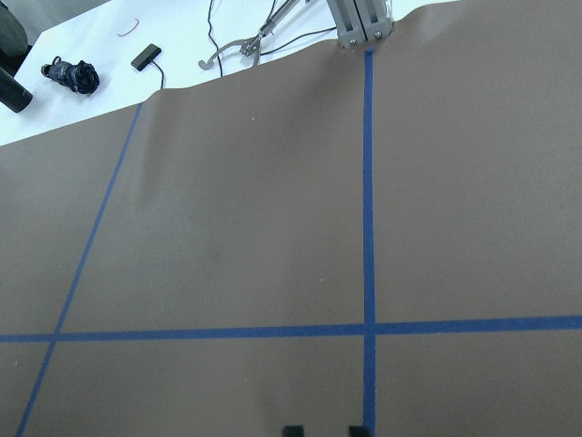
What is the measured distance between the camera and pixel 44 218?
2.250ft

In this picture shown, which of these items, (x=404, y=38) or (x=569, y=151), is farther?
(x=404, y=38)

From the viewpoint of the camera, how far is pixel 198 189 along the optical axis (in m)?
0.567

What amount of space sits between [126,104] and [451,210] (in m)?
0.812

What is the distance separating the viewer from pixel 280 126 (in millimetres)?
561

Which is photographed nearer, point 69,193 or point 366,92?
point 366,92

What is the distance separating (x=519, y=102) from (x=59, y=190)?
0.672 m

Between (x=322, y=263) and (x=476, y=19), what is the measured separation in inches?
13.64

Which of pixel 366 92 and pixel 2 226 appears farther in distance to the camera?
pixel 2 226

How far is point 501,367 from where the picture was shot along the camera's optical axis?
0.323 metres

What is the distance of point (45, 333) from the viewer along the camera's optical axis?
551 millimetres

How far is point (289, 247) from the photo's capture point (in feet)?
1.504

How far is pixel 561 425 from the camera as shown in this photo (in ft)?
0.957

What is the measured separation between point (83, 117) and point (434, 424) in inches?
39.67

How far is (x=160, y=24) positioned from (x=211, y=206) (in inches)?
30.94

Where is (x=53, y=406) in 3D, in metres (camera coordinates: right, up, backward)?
(-0.267, -0.211, -0.485)

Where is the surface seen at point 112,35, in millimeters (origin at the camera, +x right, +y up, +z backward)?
(-501, 513, -1205)

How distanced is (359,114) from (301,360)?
289mm

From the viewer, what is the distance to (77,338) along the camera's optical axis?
522 mm

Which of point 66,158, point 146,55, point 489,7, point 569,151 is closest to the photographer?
point 569,151

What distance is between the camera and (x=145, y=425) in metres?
0.424

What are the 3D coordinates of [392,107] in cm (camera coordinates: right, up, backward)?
(11.7, 12.7, -49.7)

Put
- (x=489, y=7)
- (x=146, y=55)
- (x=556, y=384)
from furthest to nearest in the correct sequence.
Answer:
(x=146, y=55)
(x=489, y=7)
(x=556, y=384)
